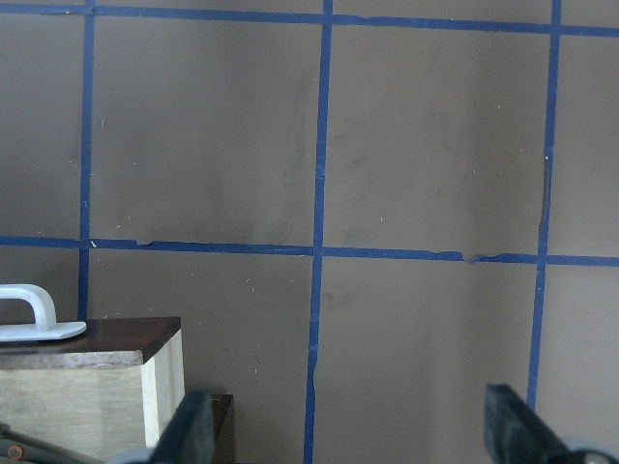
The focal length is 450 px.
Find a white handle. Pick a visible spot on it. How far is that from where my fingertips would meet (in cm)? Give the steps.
Where the fingertips would meet: at (344, 395), depth: about 16.0 cm
White handle: at (26, 292), depth: about 35.1 cm
Ahead = object depth - fingertip depth = 35.1 - 16.0 = 19.1 cm
Right of the fingertips: about -23.5 cm
Down from the fingertips: about -1.2 cm
Straight-line distance = sqrt(ahead^2 + right^2 + down^2) = sqrt(19.1^2 + (-23.5)^2 + (-1.2)^2) = 30.3 cm
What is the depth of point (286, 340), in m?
0.476
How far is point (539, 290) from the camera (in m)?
0.476
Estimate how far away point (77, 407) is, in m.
0.351
